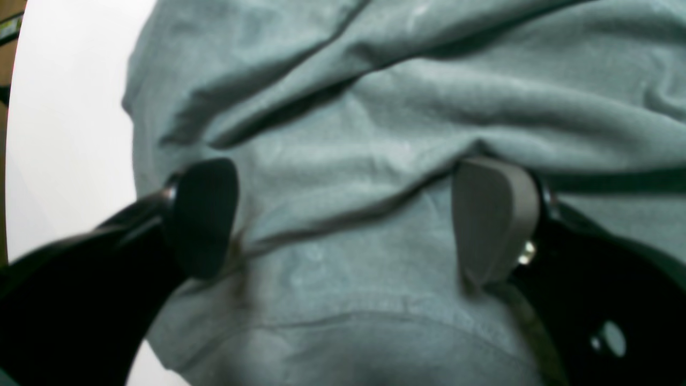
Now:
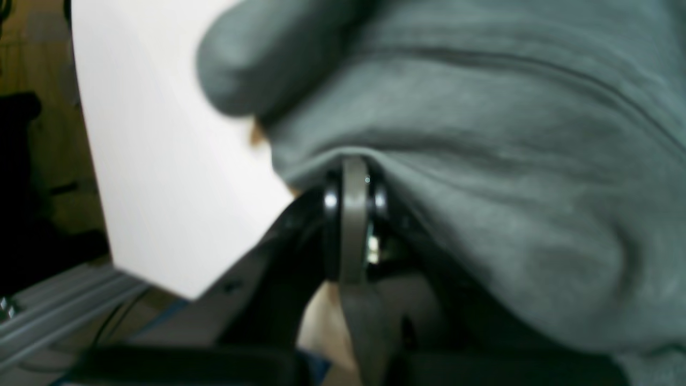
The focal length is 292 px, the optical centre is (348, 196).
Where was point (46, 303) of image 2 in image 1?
out of view
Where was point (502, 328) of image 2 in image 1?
on the gripper
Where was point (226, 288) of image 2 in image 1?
on the gripper
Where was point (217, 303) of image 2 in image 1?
on the gripper
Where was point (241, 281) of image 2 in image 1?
on the gripper
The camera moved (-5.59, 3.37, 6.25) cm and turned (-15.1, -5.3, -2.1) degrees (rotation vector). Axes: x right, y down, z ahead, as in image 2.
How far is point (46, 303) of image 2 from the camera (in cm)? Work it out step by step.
In image 1: out of view, so can't triangulate
Depth by eye ≈ 39.8 cm
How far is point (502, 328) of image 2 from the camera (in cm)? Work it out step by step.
In image 1: it moves with the camera, so can't triangulate
Depth by eye ≈ 5.4 cm
